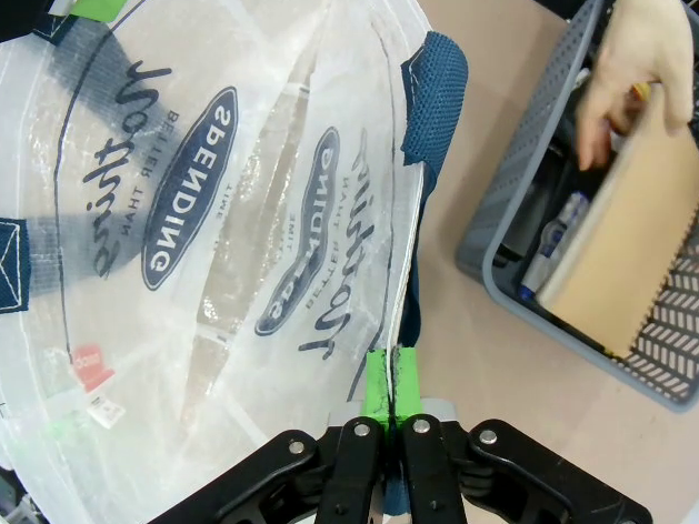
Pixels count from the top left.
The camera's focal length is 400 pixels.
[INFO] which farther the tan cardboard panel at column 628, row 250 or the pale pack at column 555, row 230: The pale pack.
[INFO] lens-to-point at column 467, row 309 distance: 36.6 cm.
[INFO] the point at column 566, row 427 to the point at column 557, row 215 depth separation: 6.0 cm.
